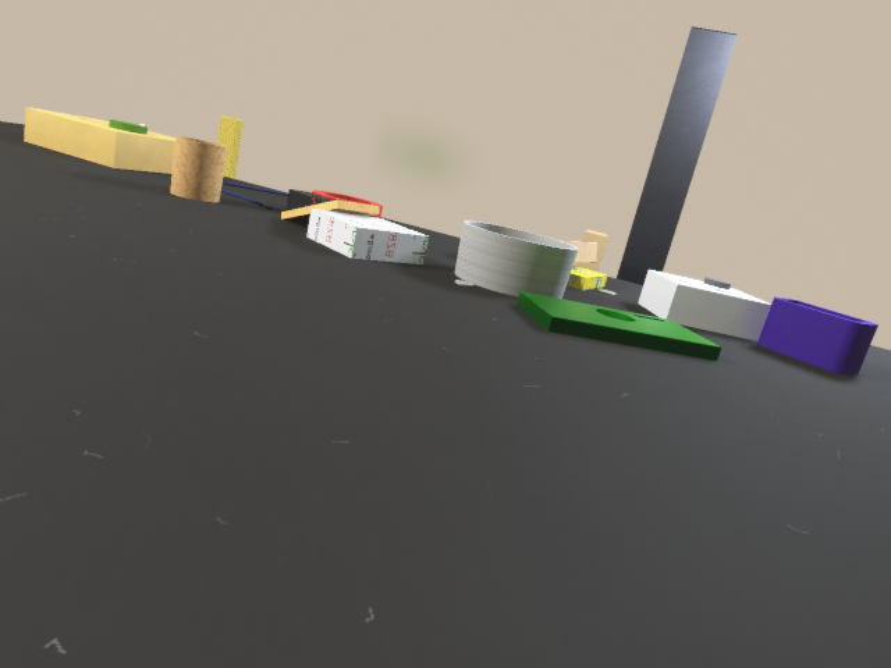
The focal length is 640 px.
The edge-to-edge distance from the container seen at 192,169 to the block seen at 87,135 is 16.0 centimetres.
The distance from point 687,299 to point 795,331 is 11.2 centimetres.
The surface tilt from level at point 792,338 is 90 deg.
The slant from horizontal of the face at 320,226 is 90 deg.
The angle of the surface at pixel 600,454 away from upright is 90 deg.
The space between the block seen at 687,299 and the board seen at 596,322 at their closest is 6.8 centimetres.
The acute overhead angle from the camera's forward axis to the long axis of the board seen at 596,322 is 76 deg.
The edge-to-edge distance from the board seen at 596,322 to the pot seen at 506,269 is 3.8 centimetres.
